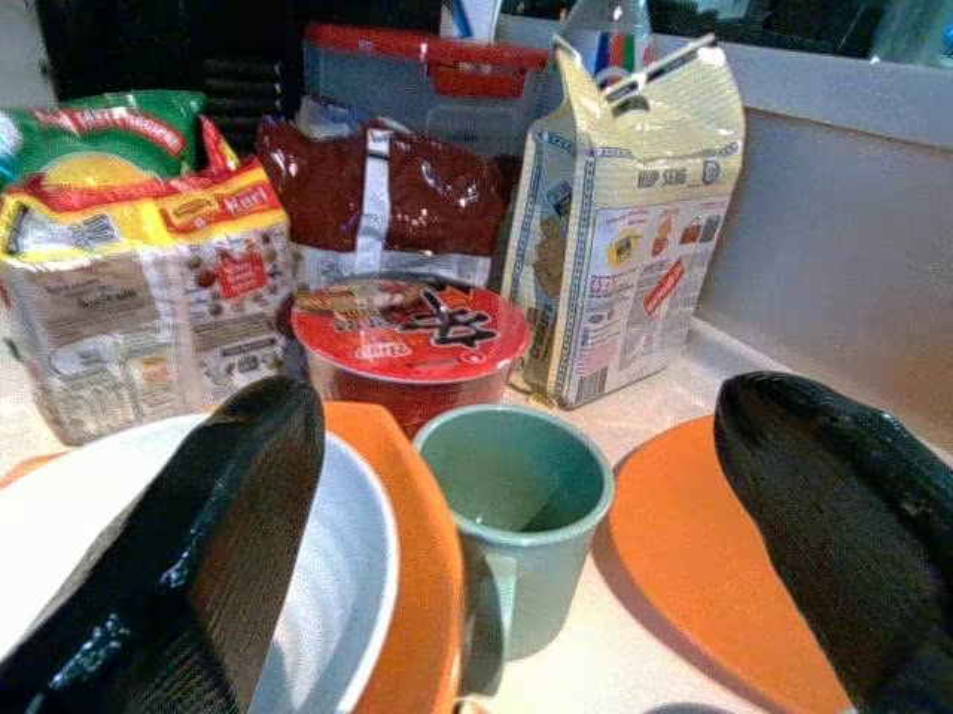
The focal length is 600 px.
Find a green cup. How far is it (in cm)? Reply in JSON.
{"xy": [514, 493], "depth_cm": 29.7}
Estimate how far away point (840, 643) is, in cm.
7.4
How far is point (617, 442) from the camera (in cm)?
40.0
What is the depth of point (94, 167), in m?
0.361
